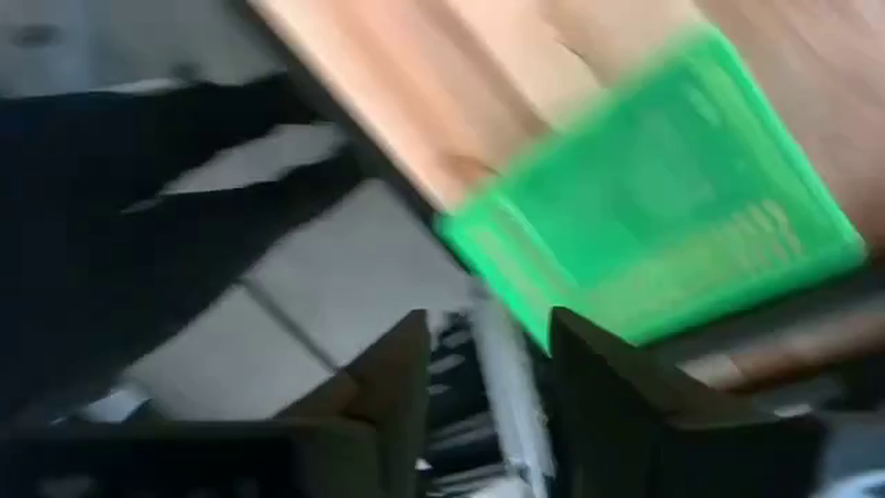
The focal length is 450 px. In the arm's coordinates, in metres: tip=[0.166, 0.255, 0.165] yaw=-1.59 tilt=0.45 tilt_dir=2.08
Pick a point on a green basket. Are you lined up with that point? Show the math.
Green basket: pixel (661, 237)
Going straight down, the gripper lands at: (591, 126)
Error right in the image: about 0.049 m
Error up in the image: about -0.059 m
Image right, in the arm's axes = (cos(yaw), sin(yaw)) = (cos(-1.59), sin(-1.59)) = (-0.019, -1.000)
Image up, in the arm's axes = (-sin(yaw), cos(yaw)) = (1.000, -0.019)
Move = error right * image right + error up * image up = 0.049 * (-0.019, -1.000) + (-0.059) * (1.000, -0.019) = (-0.060, -0.048) m
New position = tip + move = (0.166, 0.255) + (-0.060, -0.048) = (0.106, 0.207) m
Distance to move = sqrt((-0.060)^2 + (-0.048)^2) = 0.077 m
Lined up (within 0.02 m)? 0.077 >= 0.02, so no
